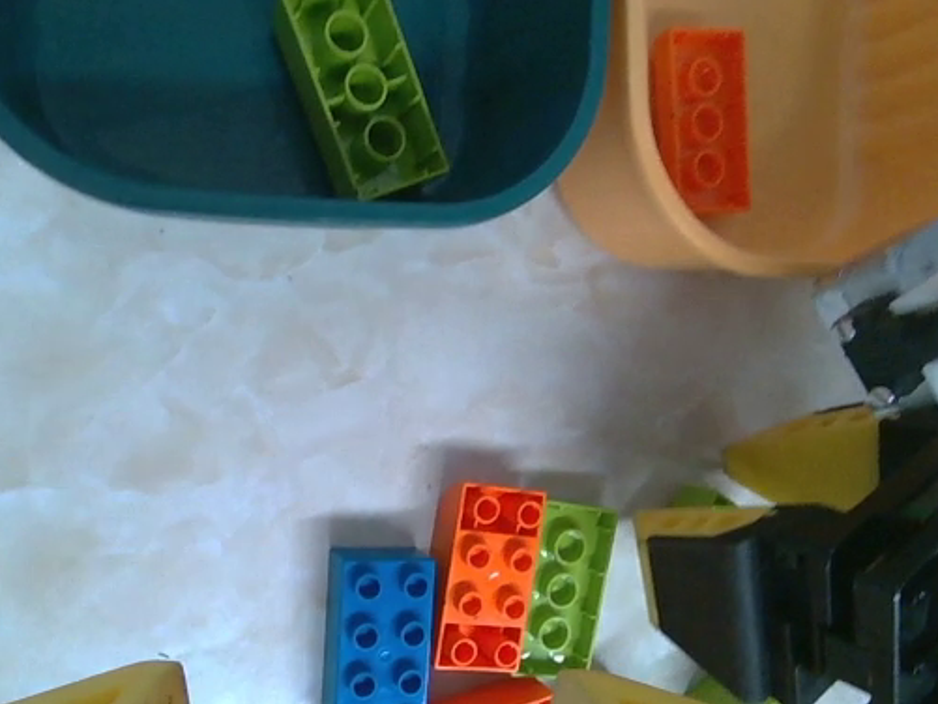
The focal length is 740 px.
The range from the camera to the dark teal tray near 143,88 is 22cm.
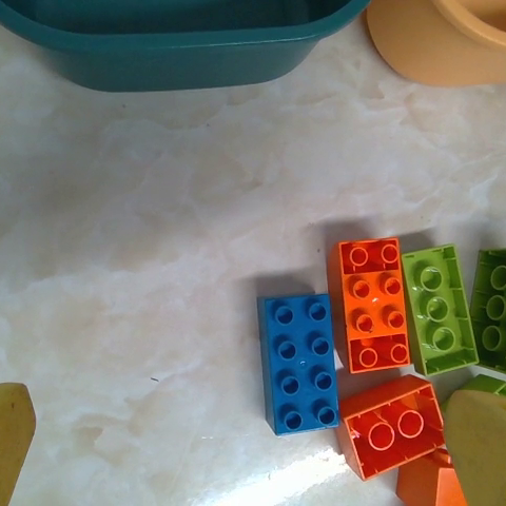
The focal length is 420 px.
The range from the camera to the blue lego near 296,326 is 19cm.
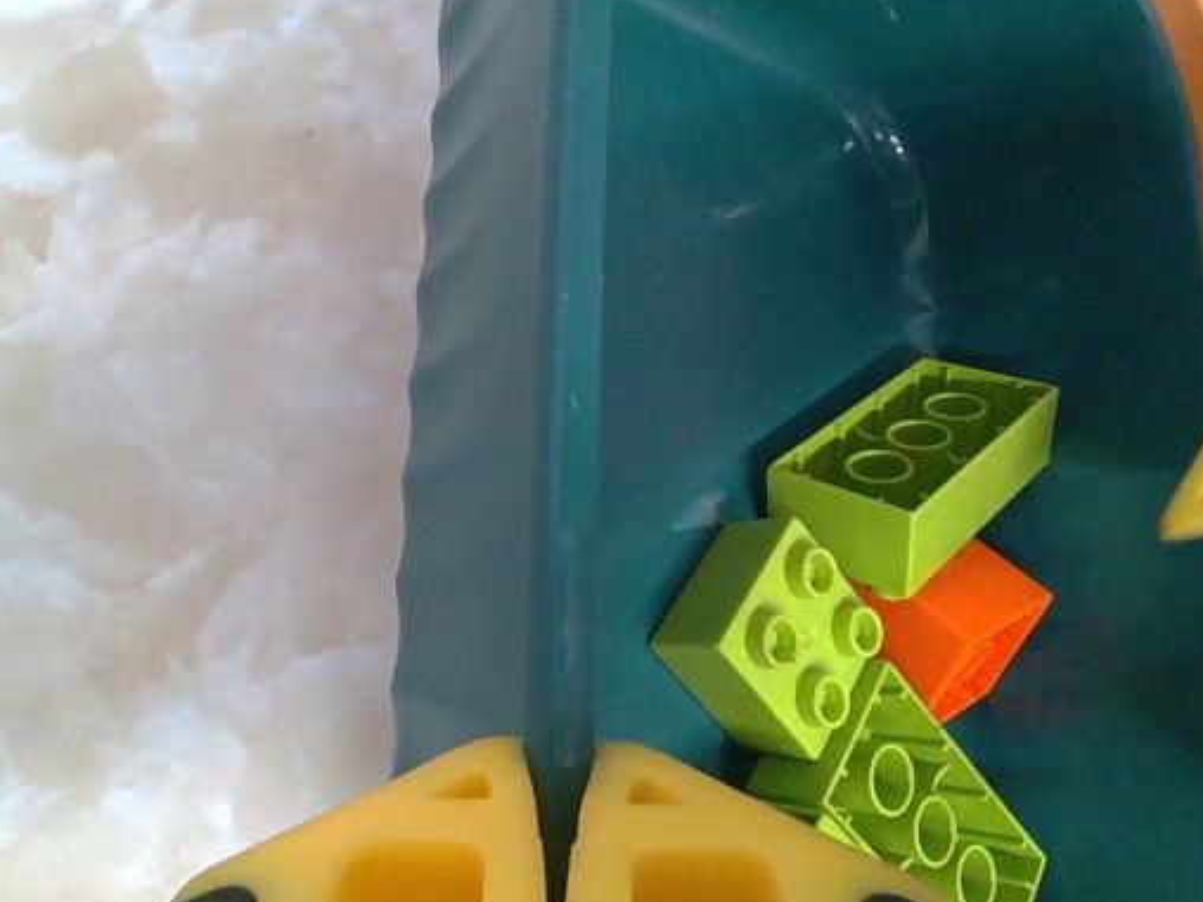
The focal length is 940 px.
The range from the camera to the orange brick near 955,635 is 18cm.
